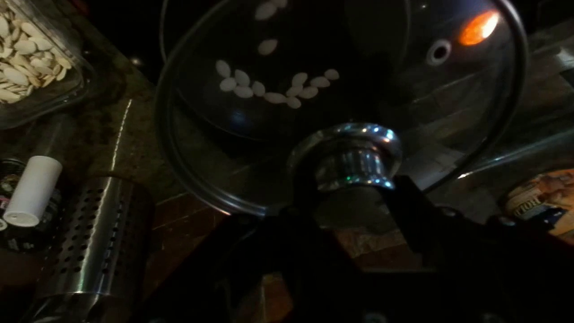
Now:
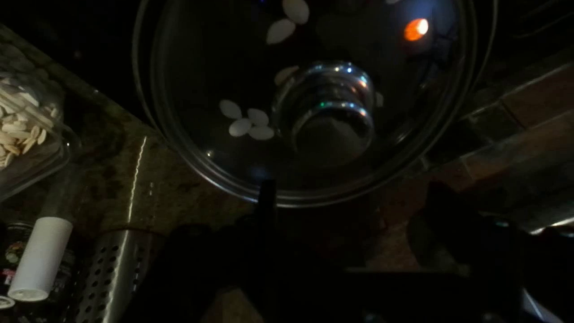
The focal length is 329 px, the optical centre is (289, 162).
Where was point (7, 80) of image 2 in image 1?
[44, 23]
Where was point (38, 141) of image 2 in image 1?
[57, 78]
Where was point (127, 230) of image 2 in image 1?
[111, 177]
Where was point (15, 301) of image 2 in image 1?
[8, 225]
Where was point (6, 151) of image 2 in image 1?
[29, 83]
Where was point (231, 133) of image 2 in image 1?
[220, 86]
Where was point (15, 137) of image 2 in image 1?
[40, 71]
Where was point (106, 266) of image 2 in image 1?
[91, 205]
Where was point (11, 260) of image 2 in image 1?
[6, 189]
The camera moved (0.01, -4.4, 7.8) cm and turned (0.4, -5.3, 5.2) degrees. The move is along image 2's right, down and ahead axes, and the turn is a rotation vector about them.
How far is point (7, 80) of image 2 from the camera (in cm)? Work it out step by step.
In image 1: (44, 23)
Lens distortion: small
Corrected for the turn = (44, 23) rotated by (-0.4, 5.3, -5.2) degrees = (78, 54)
Shift in x = 78 - 7 = 71 px
Pixels from centre = 78 - 289 = -211 px
Depth = (focal length × move right - pixels from centre × move ahead) / shift = (329 × 0.01 - (-211) × 7.8) / 71 = (3.29 - (-1645.8)) / 71 = 1649.09 / 71 = 23.2 cm
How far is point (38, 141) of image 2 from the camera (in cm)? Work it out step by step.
In image 1: (57, 78)
Lens distortion: small
Corrected for the turn = (57, 78) rotated by (-0.4, 5.3, -5.2) degrees = (94, 104)
Shift in x = 94 - 38 = 56 px
Pixels from centre = 94 - 289 = -195 px
Depth = (focal length × move right - pixels from centre × move ahead) / shift = (329 × 0.01 - (-195) × 7.8) / 56 = (3.29 - (-1521)) / 56 = 1524.29 / 56 = 27.2 cm
